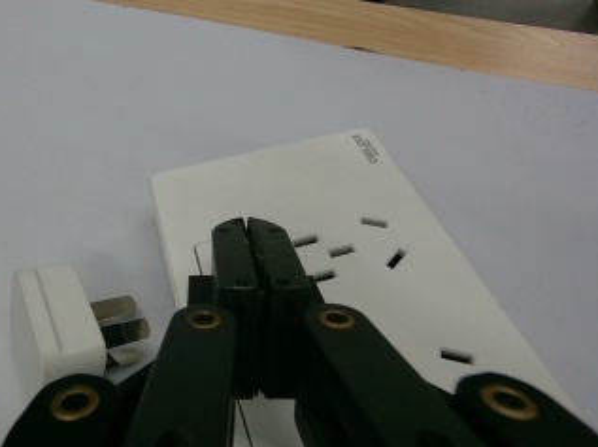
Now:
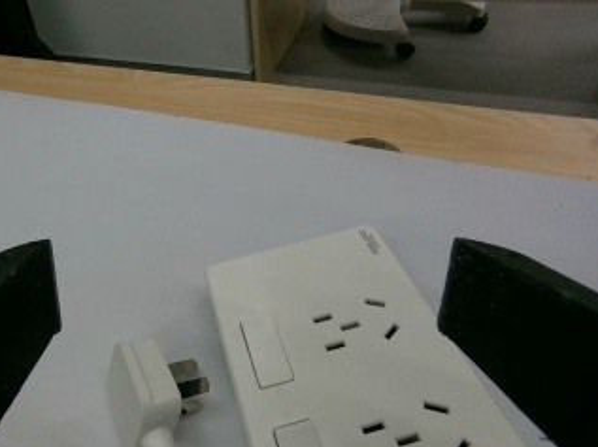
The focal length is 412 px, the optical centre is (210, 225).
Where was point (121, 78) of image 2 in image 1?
out of view
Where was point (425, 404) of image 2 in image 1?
[442, 353]
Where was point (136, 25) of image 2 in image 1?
out of view
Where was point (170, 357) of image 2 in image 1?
[99, 294]
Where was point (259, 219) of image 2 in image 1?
[223, 127]
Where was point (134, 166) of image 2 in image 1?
[68, 62]
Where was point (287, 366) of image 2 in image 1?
hidden
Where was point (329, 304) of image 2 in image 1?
[314, 224]
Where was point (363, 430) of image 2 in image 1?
hidden
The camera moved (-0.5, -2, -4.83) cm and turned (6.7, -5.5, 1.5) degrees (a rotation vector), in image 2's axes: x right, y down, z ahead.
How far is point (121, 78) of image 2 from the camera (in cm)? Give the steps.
Same point in image 1: out of view, so can't triangulate
Estimated depth: about 43.1 cm
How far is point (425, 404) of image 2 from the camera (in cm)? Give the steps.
Same point in image 1: (442, 353)
Lens distortion: small
Corrected for the turn = (442, 353) rotated by (-6.7, 5.5, -1.5) degrees = (514, 411)
Parallax in x = 514 - 425 = 89 px
Pixels from centre = 514 - 210 = 304 px
Depth = (focal length * move right - pixels from centre * move ahead) / parallax = (412 * (-0.5) - 304 * (-4.83)) / 89 = (-206 - (-1468.32)) / 89 = 1262.32 / 89 = 14.2 cm
